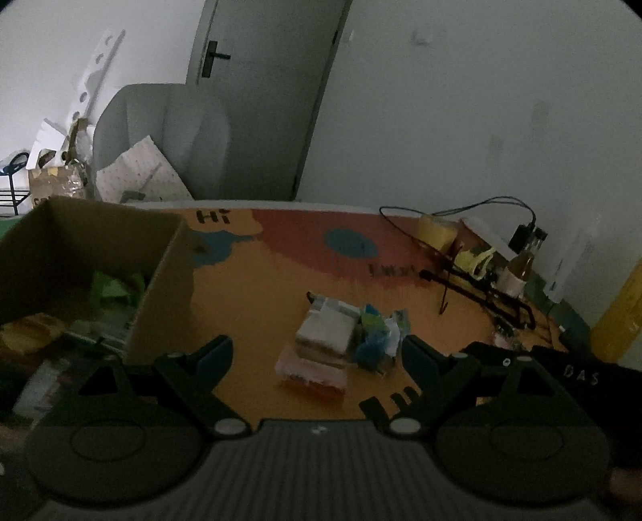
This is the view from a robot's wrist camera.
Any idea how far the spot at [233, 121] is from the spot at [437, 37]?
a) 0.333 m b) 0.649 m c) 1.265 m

c

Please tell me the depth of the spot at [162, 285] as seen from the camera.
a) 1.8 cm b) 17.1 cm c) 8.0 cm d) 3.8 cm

b

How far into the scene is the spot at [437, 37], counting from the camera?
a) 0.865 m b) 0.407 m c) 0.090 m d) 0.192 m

a

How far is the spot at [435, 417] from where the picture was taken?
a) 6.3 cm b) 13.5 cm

a

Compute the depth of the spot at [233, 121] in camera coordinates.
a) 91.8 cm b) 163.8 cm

b

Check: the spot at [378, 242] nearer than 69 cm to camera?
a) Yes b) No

a

